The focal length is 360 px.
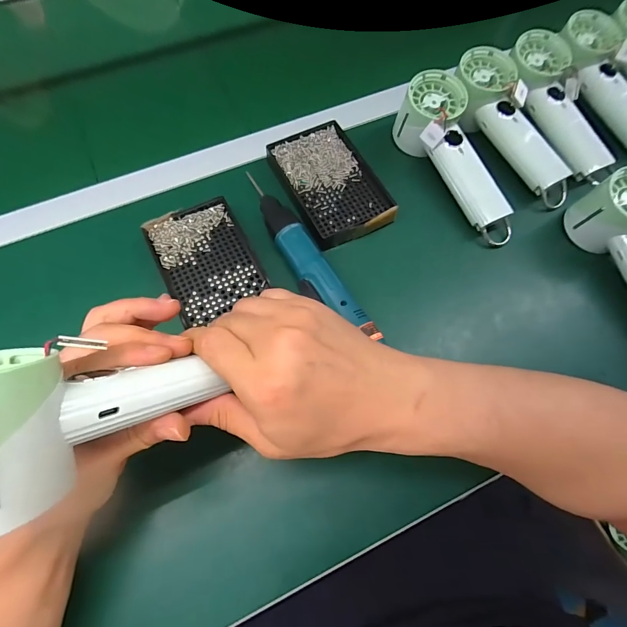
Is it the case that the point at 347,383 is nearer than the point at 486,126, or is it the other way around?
the point at 347,383

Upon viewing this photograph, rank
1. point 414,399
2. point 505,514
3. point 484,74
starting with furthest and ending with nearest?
point 505,514 → point 484,74 → point 414,399

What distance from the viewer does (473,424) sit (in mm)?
211

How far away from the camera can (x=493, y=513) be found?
477 mm

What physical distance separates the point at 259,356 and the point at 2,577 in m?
0.191

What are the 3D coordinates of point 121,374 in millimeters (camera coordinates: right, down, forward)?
(-95, 30, 176)

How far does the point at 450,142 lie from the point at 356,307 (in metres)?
0.218

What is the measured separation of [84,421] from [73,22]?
4.549 ft

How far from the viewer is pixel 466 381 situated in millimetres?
226

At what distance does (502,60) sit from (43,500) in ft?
1.793

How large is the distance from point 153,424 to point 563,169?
442mm

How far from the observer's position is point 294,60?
0.539 metres

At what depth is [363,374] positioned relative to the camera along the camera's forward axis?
0.680 ft

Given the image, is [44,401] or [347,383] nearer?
[44,401]

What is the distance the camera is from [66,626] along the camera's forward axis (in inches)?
10.08

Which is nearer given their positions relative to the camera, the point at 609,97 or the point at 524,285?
the point at 524,285

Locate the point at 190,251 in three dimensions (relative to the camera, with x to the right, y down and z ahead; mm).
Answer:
(-122, -61, 353)

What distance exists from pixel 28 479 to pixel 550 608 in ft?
1.786

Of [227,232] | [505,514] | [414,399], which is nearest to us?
[414,399]

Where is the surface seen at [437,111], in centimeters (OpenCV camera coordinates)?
(13.2, -21.5, 38.2)

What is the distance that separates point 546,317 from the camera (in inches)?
14.28

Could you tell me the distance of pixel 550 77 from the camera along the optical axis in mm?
398

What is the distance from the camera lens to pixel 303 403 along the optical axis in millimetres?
186
